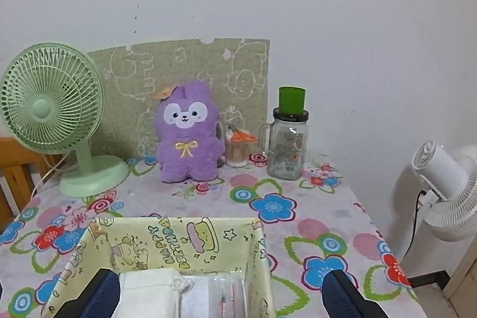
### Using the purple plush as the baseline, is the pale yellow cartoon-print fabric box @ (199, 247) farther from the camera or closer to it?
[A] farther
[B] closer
[B]

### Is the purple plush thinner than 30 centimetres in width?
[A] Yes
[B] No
[A]

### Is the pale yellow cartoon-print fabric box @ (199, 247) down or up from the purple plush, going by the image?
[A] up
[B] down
[B]

